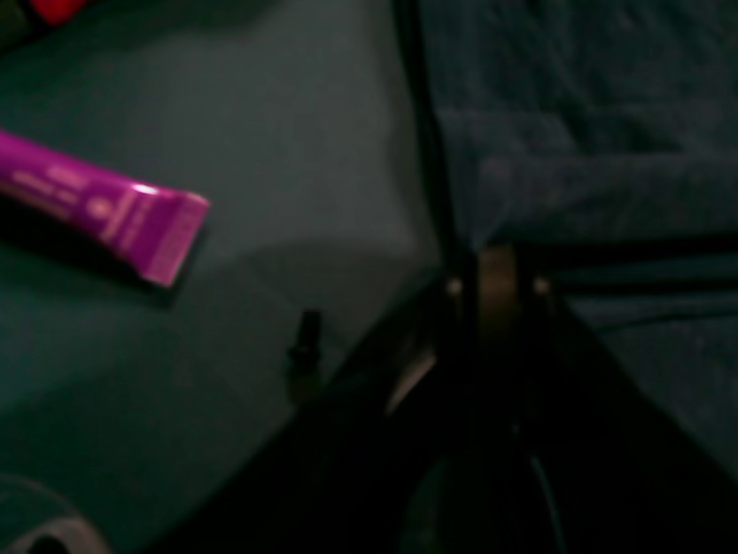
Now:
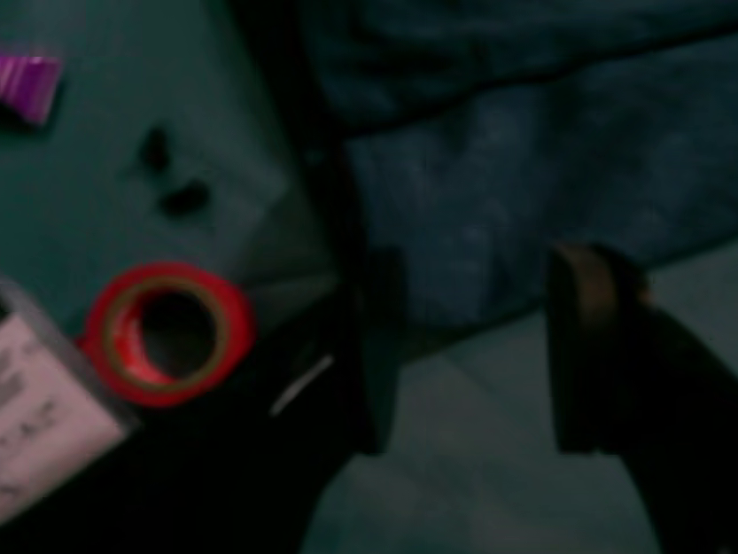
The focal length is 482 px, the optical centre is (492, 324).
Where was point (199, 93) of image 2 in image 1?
[372, 271]
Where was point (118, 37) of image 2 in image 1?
[281, 181]
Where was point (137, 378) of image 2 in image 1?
out of view
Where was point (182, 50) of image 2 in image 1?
[360, 213]
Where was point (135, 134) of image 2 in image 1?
[282, 313]
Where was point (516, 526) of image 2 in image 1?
out of view
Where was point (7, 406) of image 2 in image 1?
out of view
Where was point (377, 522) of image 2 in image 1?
out of view
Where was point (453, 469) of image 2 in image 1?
out of view
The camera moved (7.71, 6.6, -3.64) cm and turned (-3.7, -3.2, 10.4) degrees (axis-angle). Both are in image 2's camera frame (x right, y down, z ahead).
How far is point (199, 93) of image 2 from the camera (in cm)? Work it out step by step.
Same point in image 1: (372, 271)
Lens distortion: small
With the camera's turn undone = (372, 271) rotated by (3.7, 3.2, -10.4) degrees = (389, 260)
Disparity in x = 389 - 199 = 190 px
Pixels from centre = 389 - 492 = -103 px
Depth = (focal length * move right - pixels from centre * move ahead) / disparity = (482 * 7.71 - (-103) * (-3.64)) / 190 = (3716.22 - 374.92) / 190 = 3341.3 / 190 = 17.6 cm
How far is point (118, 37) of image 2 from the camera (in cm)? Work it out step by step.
Same point in image 1: (281, 181)
Lens distortion: small
With the camera's turn undone = (281, 181) rotated by (3.7, 3.2, -10.4) degrees = (284, 189)
Disparity in x = 284 - 118 = 166 px
Pixels from centre = 284 - 492 = -208 px
Depth = (focal length * move right - pixels from centre * move ahead) / disparity = (482 * 7.71 - (-208) * (-3.64)) / 166 = (3716.22 - 757.12) / 166 = 2959.1 / 166 = 17.8 cm
